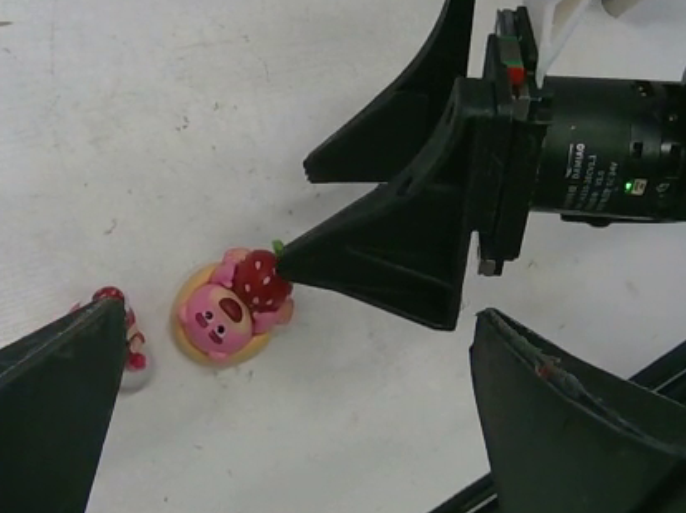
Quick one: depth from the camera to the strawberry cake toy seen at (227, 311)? About 32.1 centimetres.
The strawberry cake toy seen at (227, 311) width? About 6.0 centimetres.
